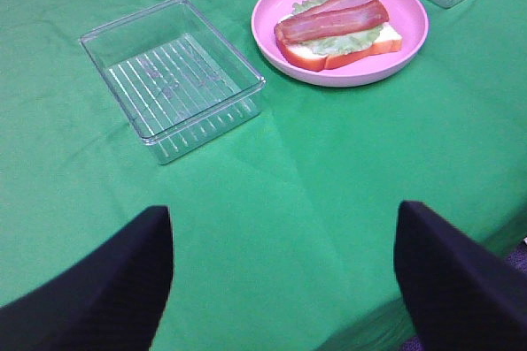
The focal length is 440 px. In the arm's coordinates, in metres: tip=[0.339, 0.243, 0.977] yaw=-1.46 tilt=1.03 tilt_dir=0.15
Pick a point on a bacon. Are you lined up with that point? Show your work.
Bacon: pixel (298, 28)
Spot straight below the gripper: below the picture
Error right in the picture ≈ 0.010 m
Error up in the picture ≈ 0.355 m
Picture right, in the arm's axes = (cos(yaw), sin(yaw)) = (cos(-1.46), sin(-1.46)) = (0.111, -0.994)
Picture up, in the arm's axes = (-sin(yaw), cos(yaw)) = (0.994, 0.111)
Move = error right · picture right + error up · picture up = 0.010 · (0.111, -0.994) + 0.355 · (0.994, 0.111) = (0.354, 0.029) m
Target = tip + move = (0.339, 0.243) + (0.354, 0.029) = (0.693, 0.272) m
Length of the move = √(0.354² + 0.029²) = 0.355 m
Lined up (within 0.02 m)? 0.355 ≥ 0.02, so no
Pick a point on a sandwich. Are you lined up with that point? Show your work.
Sandwich: pixel (329, 32)
Spot straight below the gripper: below the picture
Error right in the picture ≈ 0.048 m
Error up in the picture ≈ 0.348 m
Picture right, in the arm's axes = (cos(yaw), sin(yaw)) = (cos(-1.46), sin(-1.46)) = (0.111, -0.994)
Picture up, in the arm's axes = (-sin(yaw), cos(yaw)) = (0.994, 0.111)
Move = error right · picture right + error up · picture up = 0.048 · (0.111, -0.994) + 0.348 · (0.994, 0.111) = (0.351, -0.009) m
Target = tip + move = (0.339, 0.243) + (0.351, -0.009) = (0.690, 0.234) m
Length of the move = √(0.351² + (-0.009)²) = 0.351 m
Lined up (within 0.02 m)? 0.351 ≥ 0.02, so no
